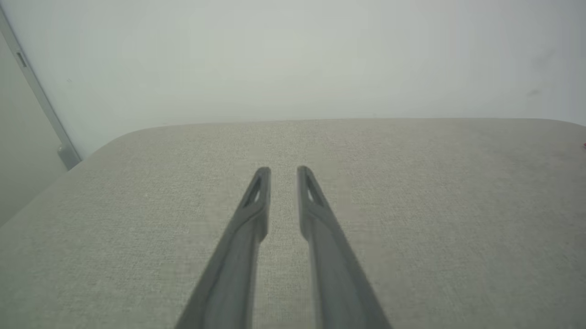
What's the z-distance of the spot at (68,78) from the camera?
24.1 inches.
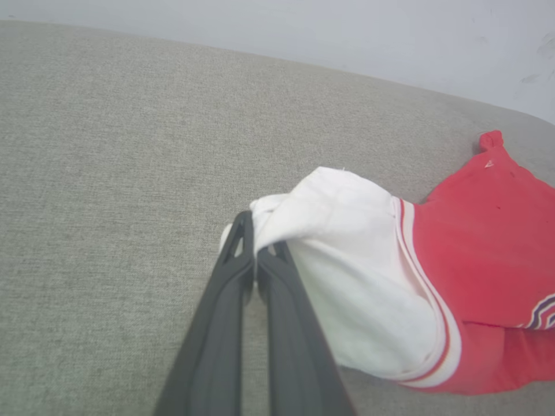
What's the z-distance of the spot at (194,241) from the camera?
7.4 inches.
